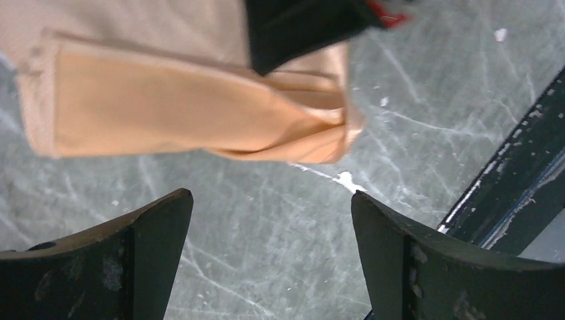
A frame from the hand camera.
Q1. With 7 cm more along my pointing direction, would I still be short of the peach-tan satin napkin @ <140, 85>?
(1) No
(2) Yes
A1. (2) Yes

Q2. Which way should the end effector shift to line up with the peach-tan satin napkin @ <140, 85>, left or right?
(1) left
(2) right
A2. (1) left

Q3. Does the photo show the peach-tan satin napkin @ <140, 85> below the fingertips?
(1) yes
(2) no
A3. (2) no

